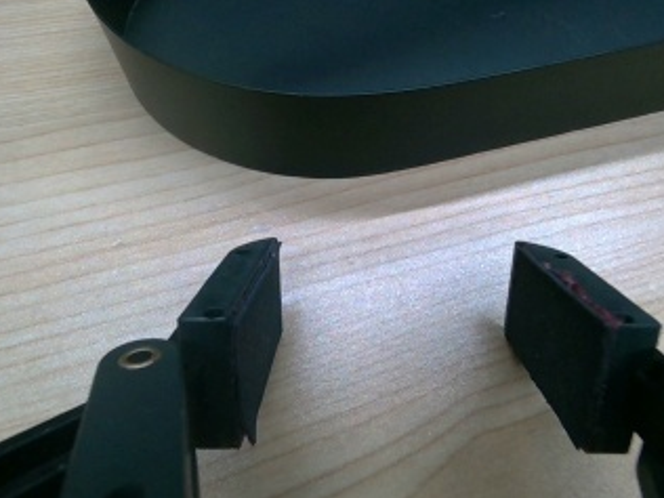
(1) From the camera, how far is the spot at pixel (204,104)? Answer in cm.
Solution: 11.5cm
(2) From the camera, how far is the spot at pixel (644,234)? Answer in cm.
Solution: 11.7cm
(3) From the camera, how far is the spot at pixel (265,177)? Answer in cm.
Solution: 13.0cm
(4) From the camera, how far is the spot at pixel (501,282)? Answer in cm.
Solution: 11.1cm
(5) From the camera, how far is the spot at pixel (225,438)? Answer in cm.
Solution: 7.1cm
(6) From the camera, how far is the spot at pixel (402,61)? Answer in cm.
Solution: 15.2cm
(7) Depth to the spot at pixel (536,179), please. Answer in cm.
Solution: 12.7cm
(8) How far apart are the spot at pixel (265,177) and the spot at pixel (644,234) in real space, point to point? Answer in cm.
Solution: 10.4cm
